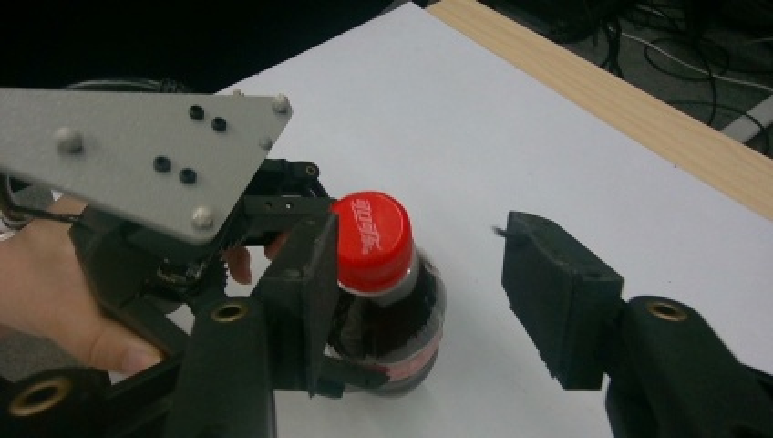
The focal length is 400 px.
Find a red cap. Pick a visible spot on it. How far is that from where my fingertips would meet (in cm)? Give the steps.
Where the fingertips would meet: pixel (417, 241), depth ≈ 11.2 cm
Red cap: pixel (374, 223), depth ≈ 13.1 cm
Ahead = object depth − fingertip depth = 13.1 − 11.2 = 1.9 cm
Right of the fingertips ≈ -1.3 cm
Down from the fingertips ≈ -0.5 cm
Straight-line distance = √(ahead² + right² + down²) = √(1.9² + (-1.3)² + (-0.5)²) = 2.4 cm
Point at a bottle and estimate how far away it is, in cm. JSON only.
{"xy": [391, 312], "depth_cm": 15.2}
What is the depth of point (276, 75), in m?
0.479
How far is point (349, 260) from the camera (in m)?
0.125
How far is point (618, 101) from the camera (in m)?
0.441
